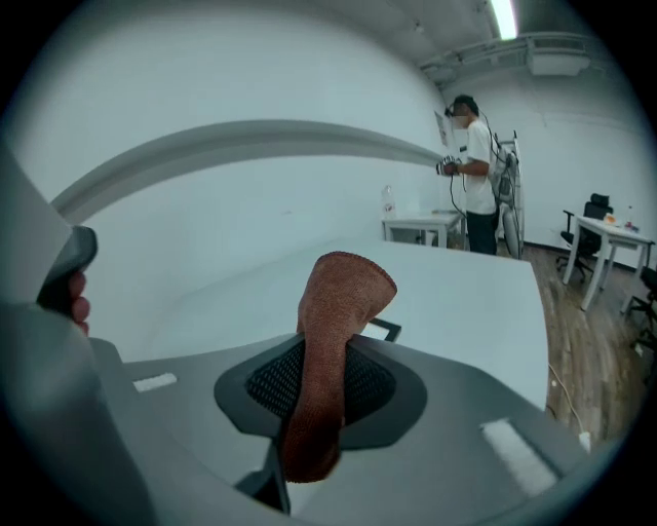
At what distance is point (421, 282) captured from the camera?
0.37 meters

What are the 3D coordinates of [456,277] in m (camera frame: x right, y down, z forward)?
(0.338, 0.047, 0.342)

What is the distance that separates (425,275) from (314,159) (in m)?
0.95

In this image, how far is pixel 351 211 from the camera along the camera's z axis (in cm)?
113.2

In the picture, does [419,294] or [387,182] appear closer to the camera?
[419,294]

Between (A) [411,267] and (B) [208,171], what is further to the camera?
(B) [208,171]

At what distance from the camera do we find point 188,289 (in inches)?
24.85

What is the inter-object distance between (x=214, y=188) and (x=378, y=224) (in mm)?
1218

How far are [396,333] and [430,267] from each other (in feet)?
0.95

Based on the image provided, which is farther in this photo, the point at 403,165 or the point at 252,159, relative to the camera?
the point at 403,165

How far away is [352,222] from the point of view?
45.50 inches

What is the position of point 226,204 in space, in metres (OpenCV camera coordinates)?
(-0.529, -0.287, 0.693)

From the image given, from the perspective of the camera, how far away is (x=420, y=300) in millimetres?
305

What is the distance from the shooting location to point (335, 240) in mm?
1000

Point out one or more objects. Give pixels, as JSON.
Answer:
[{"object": "cloth", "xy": [334, 339]}]

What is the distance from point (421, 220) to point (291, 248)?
96.4 cm

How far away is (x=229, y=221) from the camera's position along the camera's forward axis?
2.346ft

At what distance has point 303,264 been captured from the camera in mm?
679
